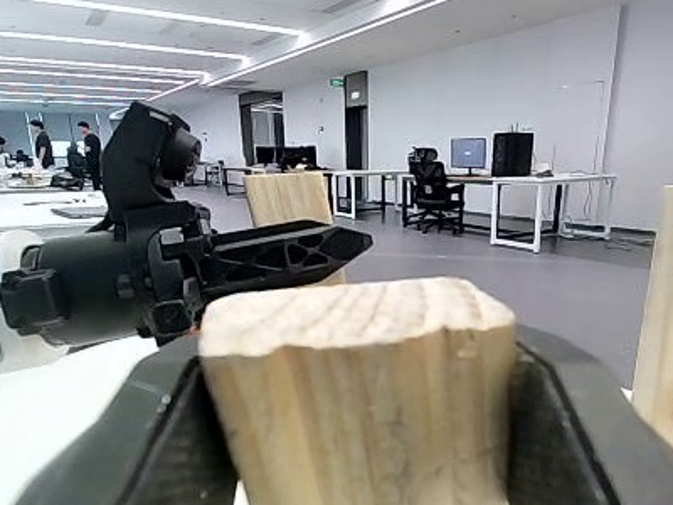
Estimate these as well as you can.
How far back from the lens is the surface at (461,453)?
The camera is 0.074 m from the surface at (461,453).
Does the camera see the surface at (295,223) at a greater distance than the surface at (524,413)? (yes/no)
Yes
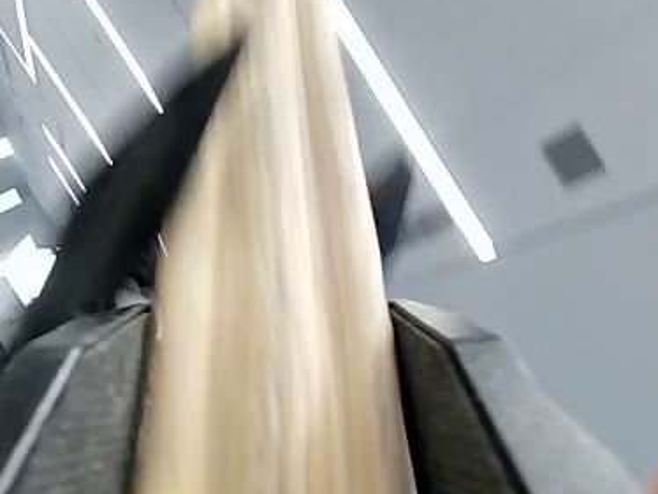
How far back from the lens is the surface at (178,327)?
The camera is 0.086 m from the surface at (178,327).
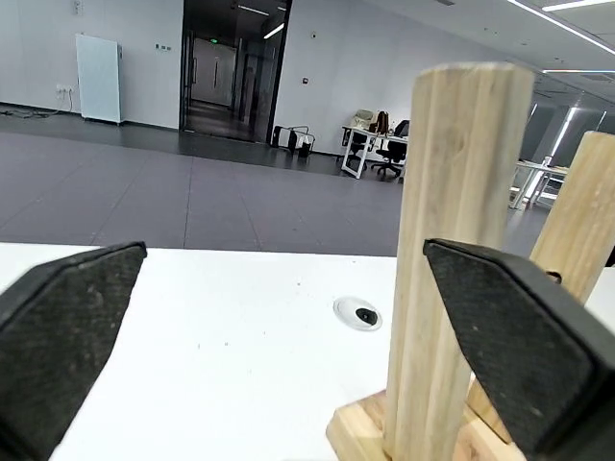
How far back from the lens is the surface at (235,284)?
The camera is 0.386 m from the surface at (235,284).
